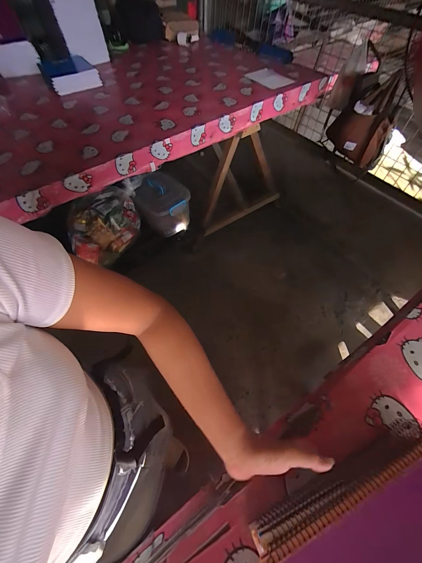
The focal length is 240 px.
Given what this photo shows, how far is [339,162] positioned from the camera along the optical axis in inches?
55.22

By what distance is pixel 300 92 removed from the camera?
3.848ft

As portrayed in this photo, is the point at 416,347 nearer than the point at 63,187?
Yes

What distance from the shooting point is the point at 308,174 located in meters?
1.54

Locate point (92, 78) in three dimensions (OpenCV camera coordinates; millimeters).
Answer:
(-532, -909, 1090)

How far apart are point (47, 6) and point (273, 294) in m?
1.84

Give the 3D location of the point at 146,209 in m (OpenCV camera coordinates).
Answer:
(-0.337, -0.374, 1.271)

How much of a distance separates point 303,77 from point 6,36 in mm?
1367

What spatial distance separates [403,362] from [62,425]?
55.6cm

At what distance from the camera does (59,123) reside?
0.96m

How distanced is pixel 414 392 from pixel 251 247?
1398mm

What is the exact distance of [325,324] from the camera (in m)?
1.41

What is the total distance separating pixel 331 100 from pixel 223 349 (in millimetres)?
1433

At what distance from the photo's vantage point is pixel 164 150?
36.27 inches

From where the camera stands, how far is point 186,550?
0.33 meters

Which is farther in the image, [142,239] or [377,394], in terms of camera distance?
[142,239]

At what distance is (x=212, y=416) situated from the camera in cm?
31.5

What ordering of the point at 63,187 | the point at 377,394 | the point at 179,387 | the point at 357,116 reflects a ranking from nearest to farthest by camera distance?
the point at 179,387 → the point at 377,394 → the point at 63,187 → the point at 357,116

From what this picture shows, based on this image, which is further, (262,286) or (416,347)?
(262,286)

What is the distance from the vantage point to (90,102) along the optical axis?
1.05 metres

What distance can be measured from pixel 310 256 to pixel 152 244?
1.11m

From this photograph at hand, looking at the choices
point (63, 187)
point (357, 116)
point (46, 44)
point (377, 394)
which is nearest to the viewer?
point (377, 394)

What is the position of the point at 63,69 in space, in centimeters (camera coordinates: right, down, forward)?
(-67.1, -96.3, 111.1)
